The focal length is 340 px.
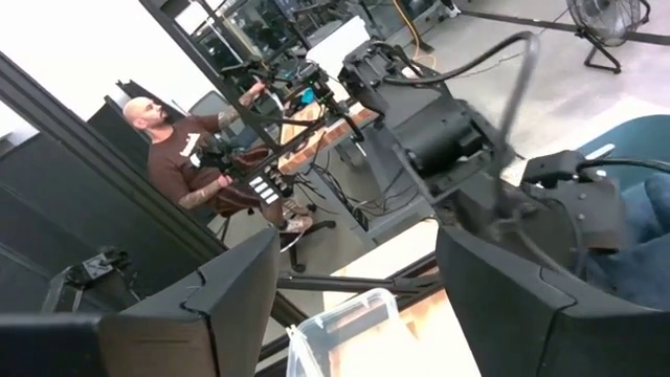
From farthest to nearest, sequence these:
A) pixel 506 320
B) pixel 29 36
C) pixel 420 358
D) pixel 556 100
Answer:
pixel 29 36 > pixel 556 100 > pixel 420 358 > pixel 506 320

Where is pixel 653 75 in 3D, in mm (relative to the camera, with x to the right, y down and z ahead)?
(1653, -570, 1736)

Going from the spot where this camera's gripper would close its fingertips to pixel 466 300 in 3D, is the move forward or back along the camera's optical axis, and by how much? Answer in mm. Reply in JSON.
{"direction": "back", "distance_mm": 22}

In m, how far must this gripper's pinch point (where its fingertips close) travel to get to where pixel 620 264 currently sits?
0.278

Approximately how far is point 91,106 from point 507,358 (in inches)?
166.12

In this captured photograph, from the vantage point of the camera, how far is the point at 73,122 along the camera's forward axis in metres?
0.427

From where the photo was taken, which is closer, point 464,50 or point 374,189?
point 374,189

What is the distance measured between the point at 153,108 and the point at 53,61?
7.023 ft

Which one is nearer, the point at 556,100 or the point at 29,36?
the point at 556,100

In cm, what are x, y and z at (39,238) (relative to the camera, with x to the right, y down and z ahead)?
(-188.5, 33.0, 216.1)

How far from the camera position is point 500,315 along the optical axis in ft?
0.239

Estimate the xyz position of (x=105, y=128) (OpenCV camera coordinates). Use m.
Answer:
(-2.243, -0.577, 3.324)

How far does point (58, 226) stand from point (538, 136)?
3.123 m

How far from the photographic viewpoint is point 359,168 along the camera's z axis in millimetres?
2776

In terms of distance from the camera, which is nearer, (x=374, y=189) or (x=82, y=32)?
(x=374, y=189)

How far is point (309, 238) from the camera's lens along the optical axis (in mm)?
2552

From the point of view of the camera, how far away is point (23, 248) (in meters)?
2.045

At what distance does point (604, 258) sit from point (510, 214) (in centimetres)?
11.1

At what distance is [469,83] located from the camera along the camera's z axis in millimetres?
2776

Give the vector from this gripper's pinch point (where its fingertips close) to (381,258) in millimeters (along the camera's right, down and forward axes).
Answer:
(100, 143, 662)

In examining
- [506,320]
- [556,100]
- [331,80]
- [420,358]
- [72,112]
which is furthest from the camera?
[556,100]

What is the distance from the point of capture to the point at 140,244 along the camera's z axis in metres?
2.777

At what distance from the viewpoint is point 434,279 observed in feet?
2.052

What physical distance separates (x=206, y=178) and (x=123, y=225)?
3.949 feet

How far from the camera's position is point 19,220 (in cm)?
212.9

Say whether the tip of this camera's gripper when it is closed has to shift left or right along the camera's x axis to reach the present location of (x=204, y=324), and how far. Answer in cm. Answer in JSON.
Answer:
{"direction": "left", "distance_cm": 3.3}

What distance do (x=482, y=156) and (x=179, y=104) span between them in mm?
3801
